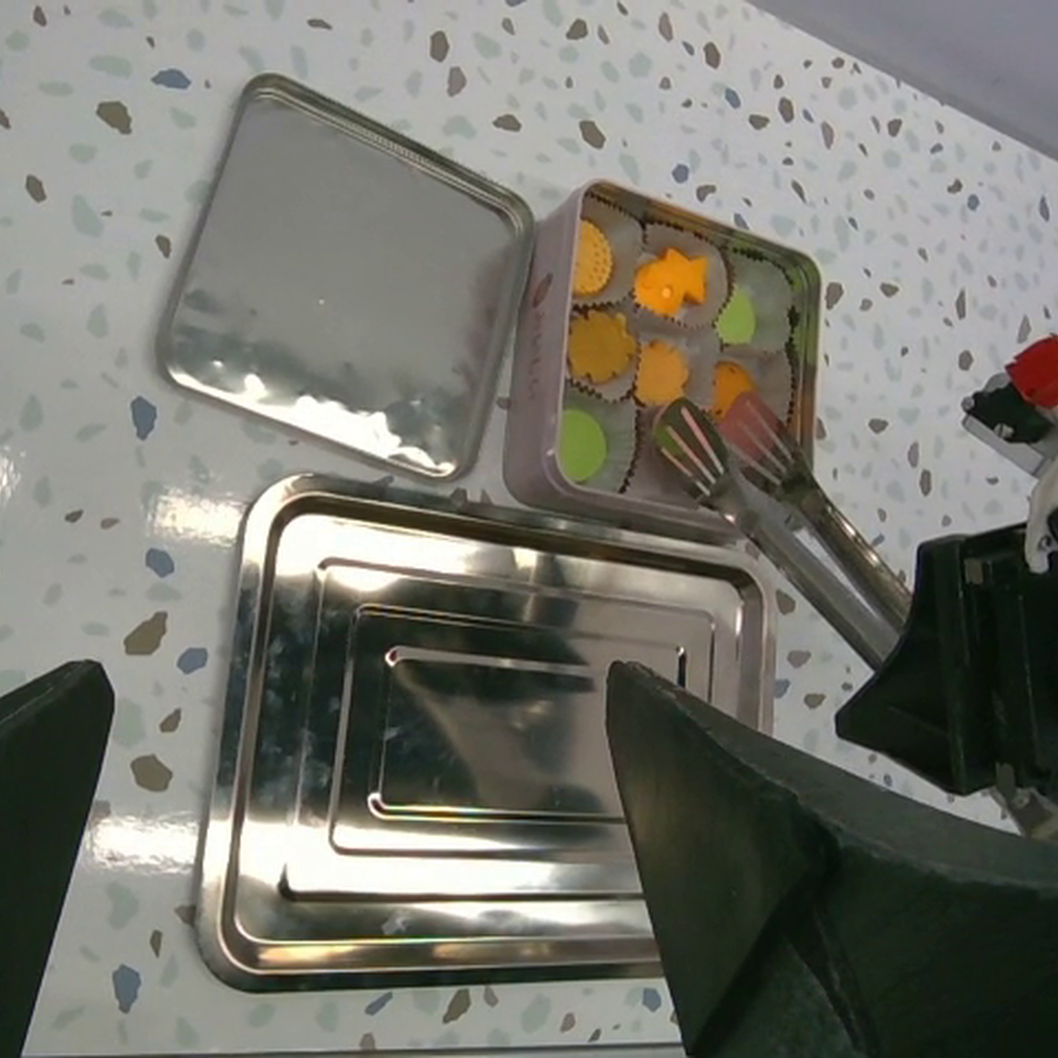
Query: Horizontally in the photo, is the path from the cookies to the lid to the right or to the left?
Result: left
Query: To bring the cookies over to the tray @ <488, 761>, does the robot need to move it down or up in the image?
Result: down
Query: With the lid as the reference, is the box @ <532, 331> to its left or right in the image?
Result: right
Query: To get the box @ <532, 331> to the tray @ <488, 761>, which way does it have to go in the frame: down or up?
Result: down
Query: Vertical direction only, in the image: which way is the lid from the tray @ <488, 761>, up or down?
Result: up
